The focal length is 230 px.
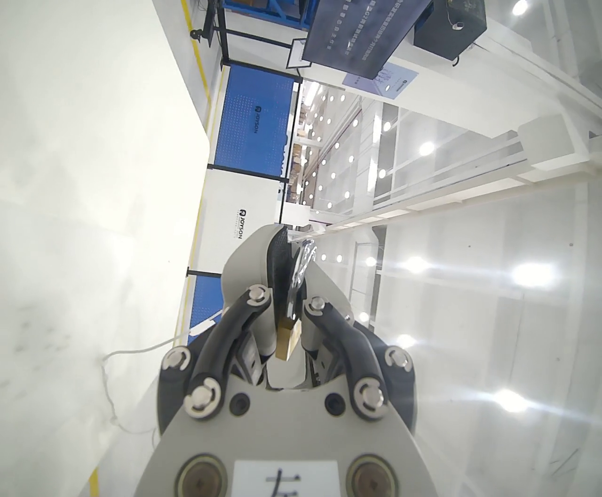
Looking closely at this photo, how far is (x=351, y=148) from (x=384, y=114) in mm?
1424

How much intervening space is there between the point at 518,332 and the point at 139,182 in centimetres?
763.4

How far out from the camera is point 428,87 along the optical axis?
2.993 meters

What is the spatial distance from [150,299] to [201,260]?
2.905 meters

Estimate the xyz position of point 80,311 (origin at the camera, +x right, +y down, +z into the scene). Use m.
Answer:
(-0.213, 0.063, 0.213)

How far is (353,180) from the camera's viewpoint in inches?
318.11

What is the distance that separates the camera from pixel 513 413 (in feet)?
16.078

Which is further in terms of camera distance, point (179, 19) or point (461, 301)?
point (461, 301)

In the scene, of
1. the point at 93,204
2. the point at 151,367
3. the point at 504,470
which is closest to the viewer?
the point at 93,204

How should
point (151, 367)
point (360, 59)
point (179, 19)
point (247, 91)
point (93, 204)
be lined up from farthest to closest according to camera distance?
1. point (247, 91)
2. point (360, 59)
3. point (179, 19)
4. point (151, 367)
5. point (93, 204)

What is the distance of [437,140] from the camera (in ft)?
19.437

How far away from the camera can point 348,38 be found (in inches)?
77.21

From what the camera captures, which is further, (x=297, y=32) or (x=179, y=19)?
(x=297, y=32)

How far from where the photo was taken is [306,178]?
336.59 inches

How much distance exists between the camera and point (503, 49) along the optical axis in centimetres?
268.1

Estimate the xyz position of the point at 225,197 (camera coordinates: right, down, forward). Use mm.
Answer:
(-921, -699, 3083)

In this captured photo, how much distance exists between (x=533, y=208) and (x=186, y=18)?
23.736ft

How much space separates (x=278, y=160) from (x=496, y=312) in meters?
6.501

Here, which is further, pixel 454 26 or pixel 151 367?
pixel 454 26

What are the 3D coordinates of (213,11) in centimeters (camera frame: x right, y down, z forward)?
(-68.2, -205.2, 178.8)

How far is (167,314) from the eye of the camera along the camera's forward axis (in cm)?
50.3

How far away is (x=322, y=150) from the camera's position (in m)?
8.296

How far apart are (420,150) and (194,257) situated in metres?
6.559
